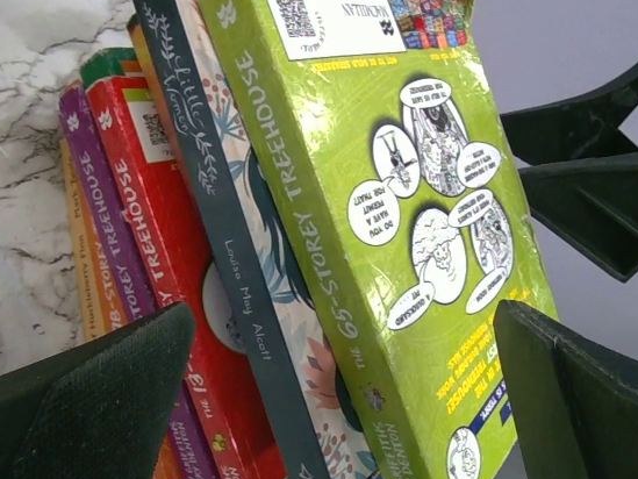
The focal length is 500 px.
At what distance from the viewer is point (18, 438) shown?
0.08m

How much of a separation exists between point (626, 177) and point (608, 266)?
4.5cm

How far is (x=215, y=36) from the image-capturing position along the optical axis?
16.1cm

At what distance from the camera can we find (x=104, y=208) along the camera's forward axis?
22.8cm

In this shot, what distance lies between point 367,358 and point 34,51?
0.798ft

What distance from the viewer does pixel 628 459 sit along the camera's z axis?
0.233ft

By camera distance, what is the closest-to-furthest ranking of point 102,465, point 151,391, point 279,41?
point 102,465 < point 151,391 < point 279,41

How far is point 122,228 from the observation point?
0.729 feet

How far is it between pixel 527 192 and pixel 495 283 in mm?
59

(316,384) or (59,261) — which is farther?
(59,261)

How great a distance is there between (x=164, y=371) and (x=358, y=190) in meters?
0.08

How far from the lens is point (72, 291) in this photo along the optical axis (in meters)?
0.27

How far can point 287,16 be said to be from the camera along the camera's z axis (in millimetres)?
158

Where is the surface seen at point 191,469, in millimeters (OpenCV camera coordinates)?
(-58, 105, 233)

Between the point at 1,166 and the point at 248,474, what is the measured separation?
18.5 centimetres

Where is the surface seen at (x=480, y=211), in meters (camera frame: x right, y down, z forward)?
(0.072, -0.013, 0.217)

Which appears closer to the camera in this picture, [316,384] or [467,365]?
[316,384]

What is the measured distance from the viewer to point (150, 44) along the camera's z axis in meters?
0.17

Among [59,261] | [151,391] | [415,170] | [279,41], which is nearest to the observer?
[151,391]

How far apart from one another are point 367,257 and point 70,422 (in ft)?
0.32

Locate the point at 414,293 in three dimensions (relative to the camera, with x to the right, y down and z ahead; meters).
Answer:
(0.034, 0.019, 0.176)

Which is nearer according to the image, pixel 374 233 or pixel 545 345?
pixel 545 345

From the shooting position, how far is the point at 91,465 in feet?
0.31
